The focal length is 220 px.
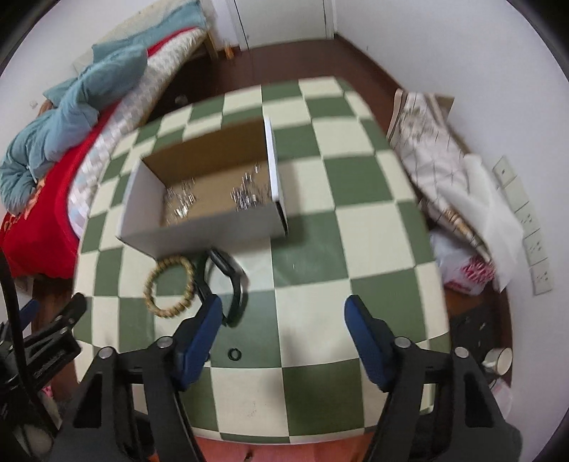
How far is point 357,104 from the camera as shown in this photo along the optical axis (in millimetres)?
311

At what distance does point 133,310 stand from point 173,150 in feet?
0.705

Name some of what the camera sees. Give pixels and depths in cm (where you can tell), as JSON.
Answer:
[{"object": "small black ring", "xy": [234, 354]}, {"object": "cup", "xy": [500, 359]}, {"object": "blue quilt", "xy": [71, 99]}, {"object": "tan beaded bracelet", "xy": [151, 280]}, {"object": "red cover", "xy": [32, 227]}, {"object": "open white cardboard box", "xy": [199, 227], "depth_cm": 19.6}]

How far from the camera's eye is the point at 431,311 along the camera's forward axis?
0.184 metres

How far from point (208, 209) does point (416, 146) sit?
0.601 meters

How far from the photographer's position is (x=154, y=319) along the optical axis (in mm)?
223

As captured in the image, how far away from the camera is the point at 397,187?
9.51 inches

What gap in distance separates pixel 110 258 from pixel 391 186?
418 mm

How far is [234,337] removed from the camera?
0.205 metres

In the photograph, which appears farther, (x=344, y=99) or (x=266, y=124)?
(x=344, y=99)

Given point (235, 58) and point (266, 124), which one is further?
point (235, 58)

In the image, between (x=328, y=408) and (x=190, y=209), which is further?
(x=190, y=209)

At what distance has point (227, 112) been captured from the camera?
0.346m

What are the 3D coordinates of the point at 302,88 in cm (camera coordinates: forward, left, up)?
(34.9, -3.8, 29.7)

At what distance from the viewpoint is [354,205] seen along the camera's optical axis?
24.1 cm

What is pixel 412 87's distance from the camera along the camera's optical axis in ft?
2.563

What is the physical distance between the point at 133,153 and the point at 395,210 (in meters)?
0.491

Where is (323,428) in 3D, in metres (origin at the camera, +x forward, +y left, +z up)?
(0.156, -0.040, -0.186)
